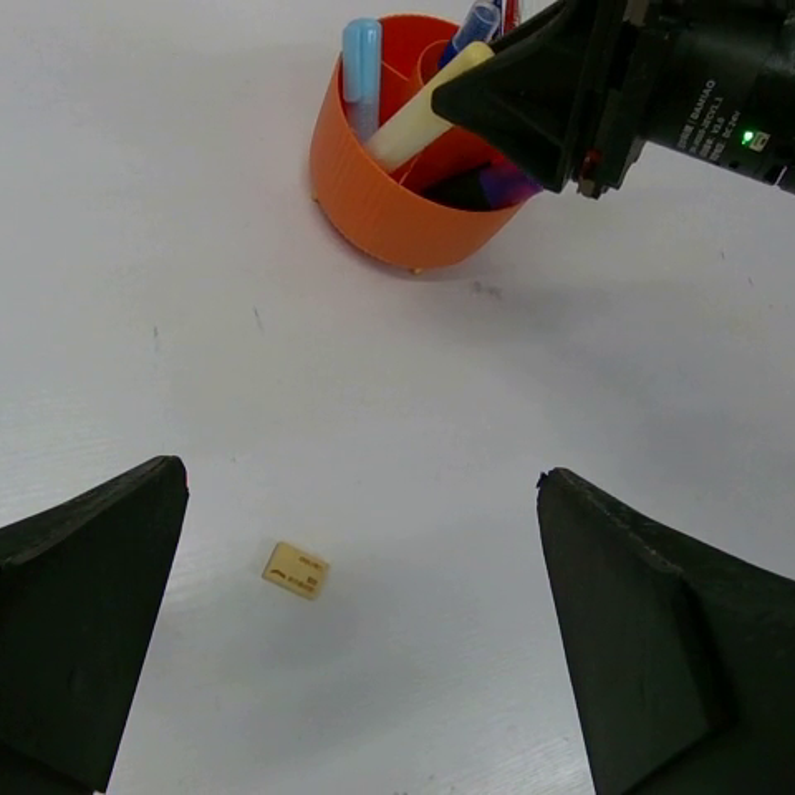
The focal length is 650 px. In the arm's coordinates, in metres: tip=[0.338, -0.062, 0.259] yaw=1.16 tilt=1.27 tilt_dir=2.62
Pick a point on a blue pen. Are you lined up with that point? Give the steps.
Blue pen: at (363, 32)
Spot straight below the gripper: (228, 580)
Error right in the image ~ 0.034 m
Error up in the image ~ 0.297 m
Image right, in the arm's axes = (cos(yaw), sin(yaw)) = (cos(1.16), sin(1.16)) = (0.399, 0.917)
Image up, in the arm's axes = (-sin(yaw), cos(yaw)) = (-0.917, 0.399)
Move = error right * image right + error up * image up = 0.034 * (0.399, 0.917) + 0.297 * (-0.917, 0.399) = (-0.259, 0.150) m
Target = tip + move = (0.338, -0.062) + (-0.259, 0.150) = (0.079, 0.088) m
Length of the move = sqrt((-0.259)**2 + 0.150**2) = 0.299 m
Lined up (within 0.02 m)? 0.299 >= 0.02, so no
